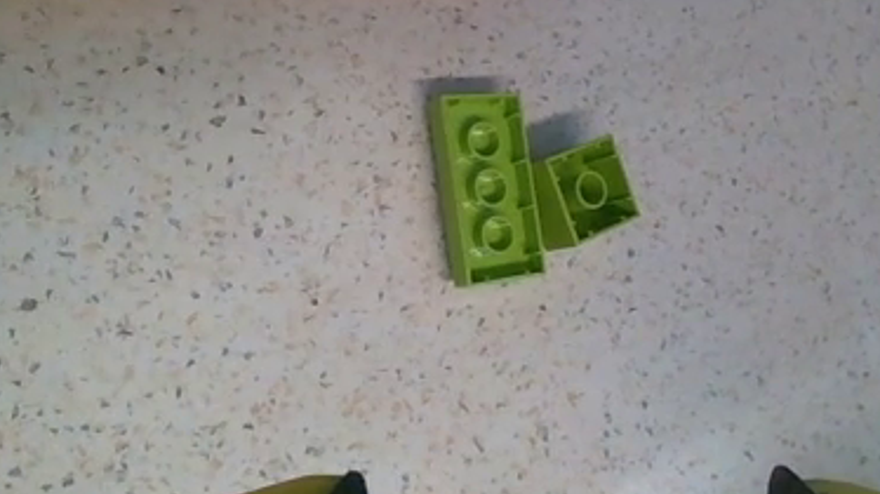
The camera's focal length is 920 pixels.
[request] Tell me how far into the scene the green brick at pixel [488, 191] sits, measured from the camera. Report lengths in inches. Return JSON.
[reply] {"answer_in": 12.3}
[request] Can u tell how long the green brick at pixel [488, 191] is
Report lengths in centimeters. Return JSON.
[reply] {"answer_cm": 6.2}
